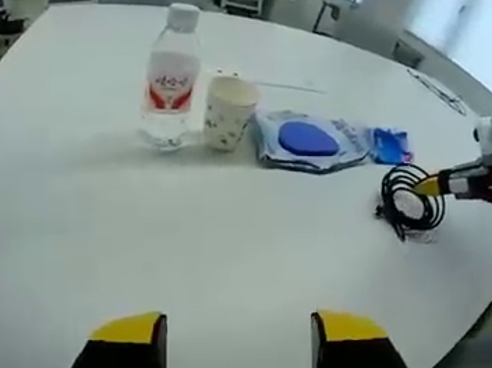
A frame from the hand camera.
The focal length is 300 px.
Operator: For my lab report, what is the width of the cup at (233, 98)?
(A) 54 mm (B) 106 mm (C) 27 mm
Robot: A
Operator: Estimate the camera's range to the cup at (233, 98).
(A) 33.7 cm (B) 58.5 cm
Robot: A
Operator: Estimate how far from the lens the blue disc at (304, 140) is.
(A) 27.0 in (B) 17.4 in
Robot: B
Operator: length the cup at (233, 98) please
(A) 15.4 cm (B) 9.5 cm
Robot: B
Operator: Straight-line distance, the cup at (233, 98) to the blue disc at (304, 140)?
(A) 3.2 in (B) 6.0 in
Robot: B
